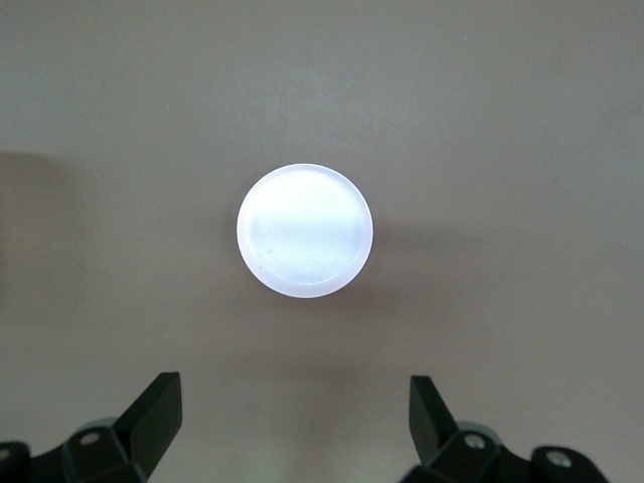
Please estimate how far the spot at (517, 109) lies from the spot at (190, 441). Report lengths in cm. 69.0 centimeters
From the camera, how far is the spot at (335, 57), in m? 0.500 meters
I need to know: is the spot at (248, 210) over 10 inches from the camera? yes
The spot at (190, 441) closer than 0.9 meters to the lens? yes
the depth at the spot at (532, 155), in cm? 51.8 centimeters
